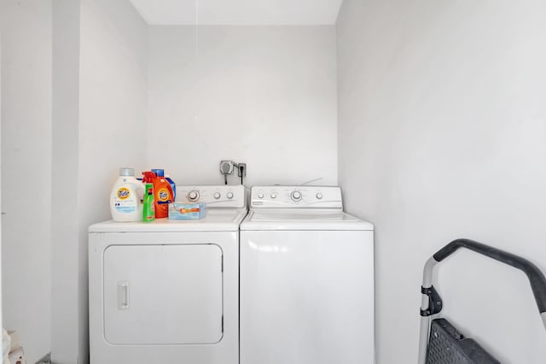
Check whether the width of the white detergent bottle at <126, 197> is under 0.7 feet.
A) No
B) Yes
B
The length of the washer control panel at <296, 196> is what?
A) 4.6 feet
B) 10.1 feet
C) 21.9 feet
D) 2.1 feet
D
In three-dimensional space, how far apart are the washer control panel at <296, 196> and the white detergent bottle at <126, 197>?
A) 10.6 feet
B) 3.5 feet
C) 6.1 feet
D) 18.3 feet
B
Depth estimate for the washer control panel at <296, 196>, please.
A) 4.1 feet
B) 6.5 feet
B
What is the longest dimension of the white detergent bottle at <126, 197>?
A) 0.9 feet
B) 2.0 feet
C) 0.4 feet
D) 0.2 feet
A
